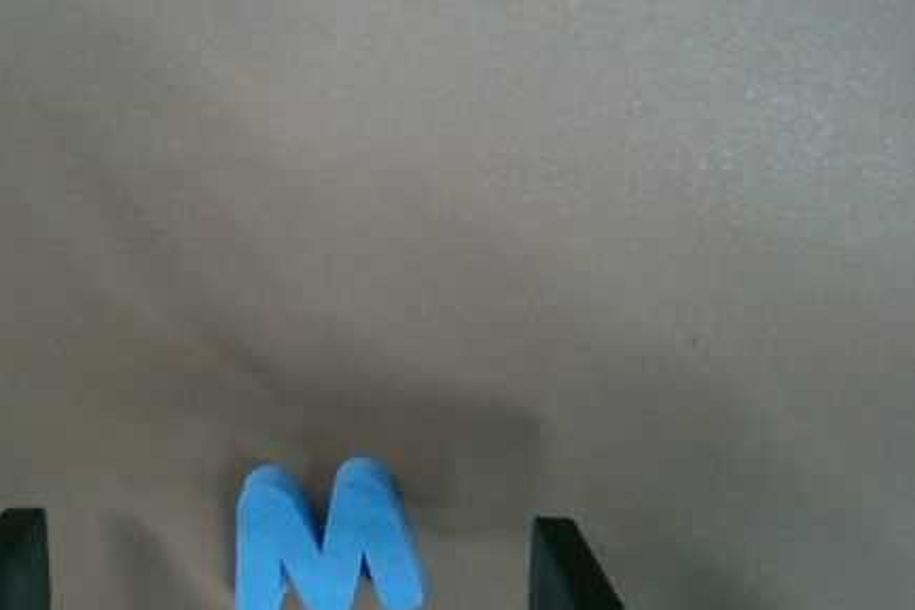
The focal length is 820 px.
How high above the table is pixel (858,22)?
0.0 inches

